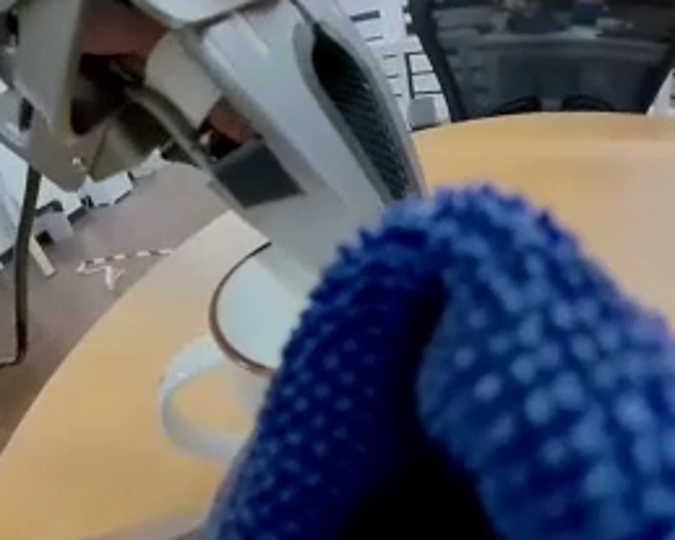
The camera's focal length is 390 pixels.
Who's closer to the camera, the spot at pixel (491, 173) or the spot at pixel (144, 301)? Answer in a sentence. Between the spot at pixel (491, 173) and the spot at pixel (144, 301), the one closer to the camera is the spot at pixel (144, 301).
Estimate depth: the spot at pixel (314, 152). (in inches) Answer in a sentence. The camera is separated from the spot at pixel (314, 152) by 3.8 inches.
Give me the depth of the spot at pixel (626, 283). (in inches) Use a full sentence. The distance from the camera to the spot at pixel (626, 283) comes out to 9.0 inches.
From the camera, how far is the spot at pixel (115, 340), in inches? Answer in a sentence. In camera coordinates, the spot at pixel (115, 340) has a depth of 10.5 inches.
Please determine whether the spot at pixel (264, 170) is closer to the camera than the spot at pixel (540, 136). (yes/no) Yes
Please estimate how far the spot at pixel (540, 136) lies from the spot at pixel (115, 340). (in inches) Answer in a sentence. The spot at pixel (540, 136) and the spot at pixel (115, 340) sit about 20.4 inches from each other.
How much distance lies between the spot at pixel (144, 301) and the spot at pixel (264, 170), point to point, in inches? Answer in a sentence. In the real scene, the spot at pixel (144, 301) and the spot at pixel (264, 170) are separated by 10.0 inches, point to point.
